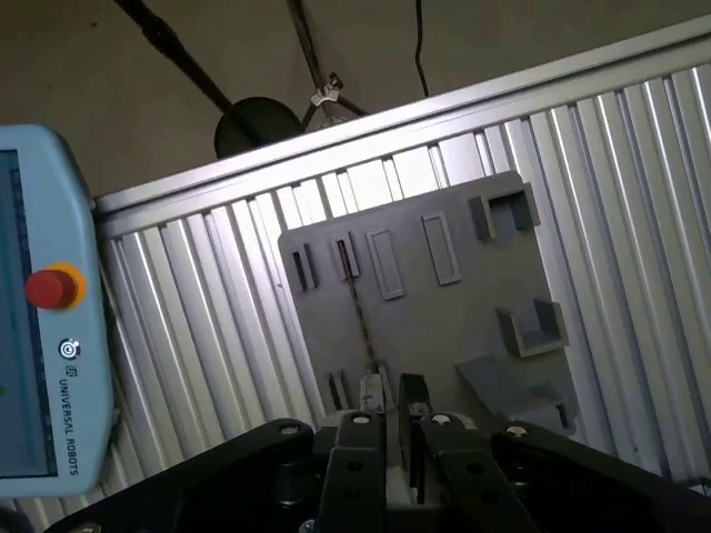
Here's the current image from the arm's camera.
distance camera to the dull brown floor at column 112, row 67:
109.9 centimetres
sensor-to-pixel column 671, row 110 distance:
35.7 centimetres
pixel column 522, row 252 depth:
35.8 centimetres
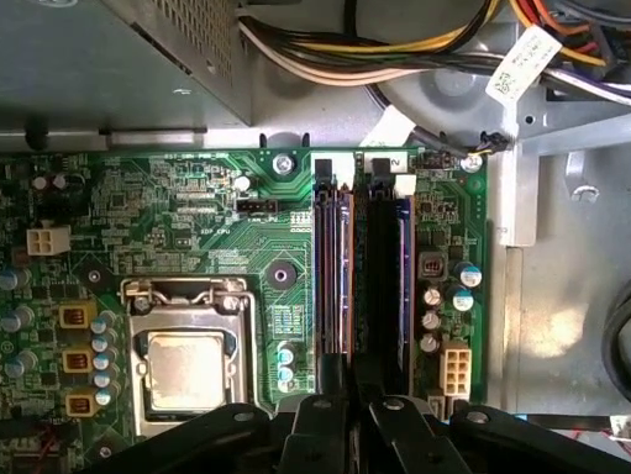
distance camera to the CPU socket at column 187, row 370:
19.3 centimetres
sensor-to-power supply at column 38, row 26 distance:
7.1 centimetres
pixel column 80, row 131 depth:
19.4 centimetres
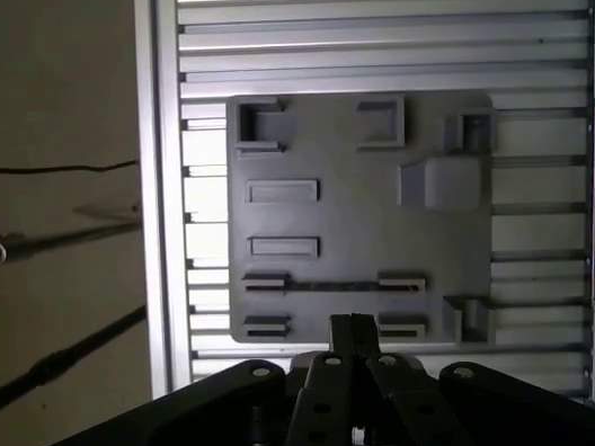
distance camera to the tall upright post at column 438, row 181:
22.5 centimetres
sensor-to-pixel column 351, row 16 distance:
35.7 centimetres
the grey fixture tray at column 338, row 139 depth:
35.9 centimetres
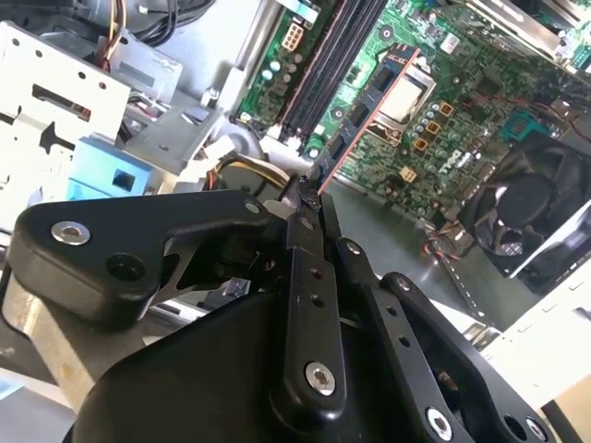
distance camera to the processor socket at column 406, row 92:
32.0 centimetres
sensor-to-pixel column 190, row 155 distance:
23.2 centimetres
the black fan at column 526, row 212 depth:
26.3 centimetres
